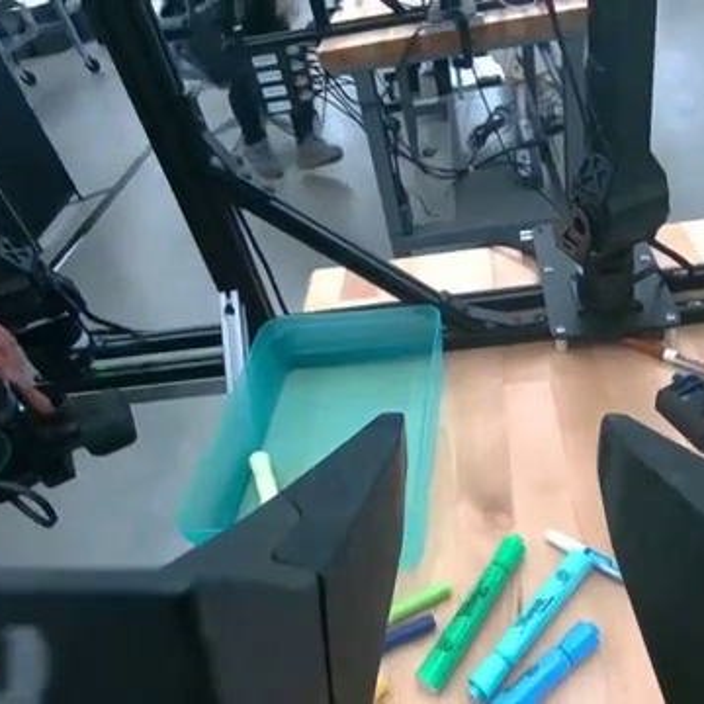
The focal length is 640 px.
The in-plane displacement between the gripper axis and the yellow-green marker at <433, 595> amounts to 2 cm to the left and 27 cm down.
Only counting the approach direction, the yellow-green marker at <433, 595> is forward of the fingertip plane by 27 cm.
